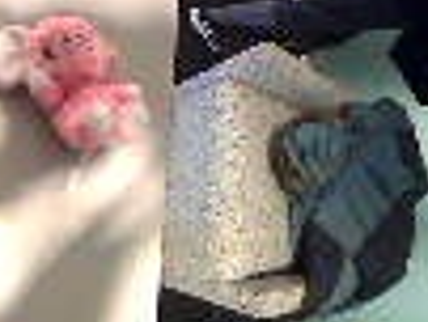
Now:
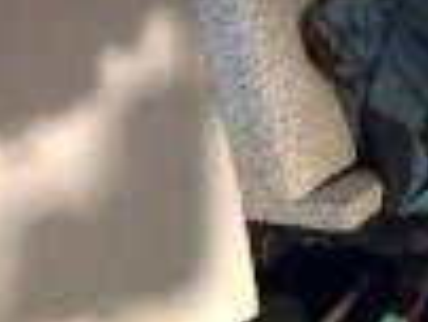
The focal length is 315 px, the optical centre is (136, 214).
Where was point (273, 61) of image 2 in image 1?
[237, 161]
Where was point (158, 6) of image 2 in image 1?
[149, 86]
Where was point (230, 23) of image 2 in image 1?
[212, 121]
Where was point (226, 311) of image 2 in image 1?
[130, 317]
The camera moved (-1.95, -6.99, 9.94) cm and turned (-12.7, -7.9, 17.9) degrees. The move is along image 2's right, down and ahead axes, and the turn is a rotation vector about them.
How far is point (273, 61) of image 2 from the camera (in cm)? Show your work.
Same point in image 1: (237, 161)
Lens distortion: too large to triangulate
Depth ≈ 74.2 cm
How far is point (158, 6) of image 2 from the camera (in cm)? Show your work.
Same point in image 1: (149, 86)
Lens distortion: too large to triangulate
Depth ≈ 26.7 cm
